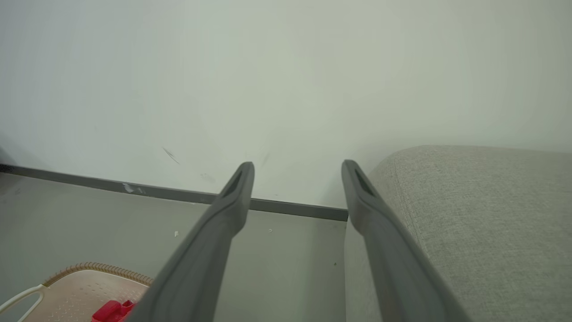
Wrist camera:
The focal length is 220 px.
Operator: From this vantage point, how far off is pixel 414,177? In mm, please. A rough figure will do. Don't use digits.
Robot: Two hundred fifty-three millimetres.
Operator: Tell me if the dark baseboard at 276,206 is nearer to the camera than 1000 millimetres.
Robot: Yes.
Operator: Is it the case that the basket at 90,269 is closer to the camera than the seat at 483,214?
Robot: No.
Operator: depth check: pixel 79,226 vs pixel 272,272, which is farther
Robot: Pixel 79,226.
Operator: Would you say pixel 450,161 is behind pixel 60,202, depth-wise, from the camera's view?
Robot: No.
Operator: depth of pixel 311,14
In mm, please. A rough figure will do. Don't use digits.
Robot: Three hundred twenty-six millimetres.
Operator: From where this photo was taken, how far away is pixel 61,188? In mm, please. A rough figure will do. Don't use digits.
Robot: Seven hundred ten millimetres.
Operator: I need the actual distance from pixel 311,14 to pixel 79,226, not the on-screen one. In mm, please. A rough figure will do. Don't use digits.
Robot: Seven hundred seventy-nine millimetres.
